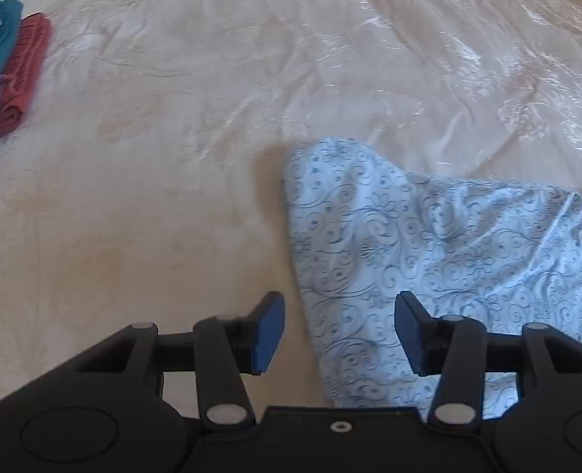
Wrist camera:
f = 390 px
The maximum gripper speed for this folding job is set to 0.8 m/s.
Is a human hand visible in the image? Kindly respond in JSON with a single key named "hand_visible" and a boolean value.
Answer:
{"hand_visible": false}
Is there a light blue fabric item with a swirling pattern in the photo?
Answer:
Yes, there is.
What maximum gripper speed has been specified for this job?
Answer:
The specified maximum gripper speed is 0.8 m/s.
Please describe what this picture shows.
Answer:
A light blue cloth with a swirl pattern lies on a shiny cream-coloured covering, with black gripper parts in the foreground and red and teal fabric in the upper left corner.
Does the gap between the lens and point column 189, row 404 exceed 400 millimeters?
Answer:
No
